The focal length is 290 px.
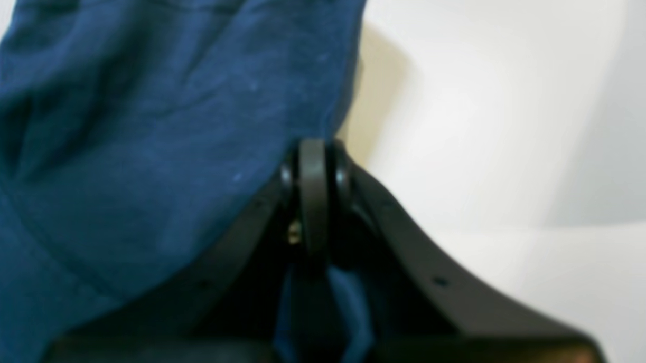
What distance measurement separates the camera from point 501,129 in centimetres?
12.8

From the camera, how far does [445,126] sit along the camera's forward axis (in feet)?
0.414

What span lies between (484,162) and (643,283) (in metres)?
0.096

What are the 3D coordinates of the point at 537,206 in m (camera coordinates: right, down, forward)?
(0.096, 0.011, 0.128)

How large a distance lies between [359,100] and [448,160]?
4.7cm

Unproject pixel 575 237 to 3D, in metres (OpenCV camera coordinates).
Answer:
(0.114, 0.025, 0.129)

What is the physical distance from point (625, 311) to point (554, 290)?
0.122 feet

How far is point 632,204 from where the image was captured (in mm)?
131

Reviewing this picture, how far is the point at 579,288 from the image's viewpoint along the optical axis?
0.128 m

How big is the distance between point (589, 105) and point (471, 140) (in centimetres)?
5.9

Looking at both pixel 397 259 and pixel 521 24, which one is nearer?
pixel 397 259

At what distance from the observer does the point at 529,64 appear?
0.129 m

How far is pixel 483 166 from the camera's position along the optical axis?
0.416ft

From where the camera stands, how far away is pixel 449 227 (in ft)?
0.410

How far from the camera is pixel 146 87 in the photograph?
0.122 m

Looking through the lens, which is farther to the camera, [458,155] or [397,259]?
[458,155]

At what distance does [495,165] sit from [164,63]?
0.489ft

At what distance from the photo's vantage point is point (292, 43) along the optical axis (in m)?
0.119

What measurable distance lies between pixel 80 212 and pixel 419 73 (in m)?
0.155

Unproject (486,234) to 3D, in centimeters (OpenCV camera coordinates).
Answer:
(7.2, 2.3, 12.6)
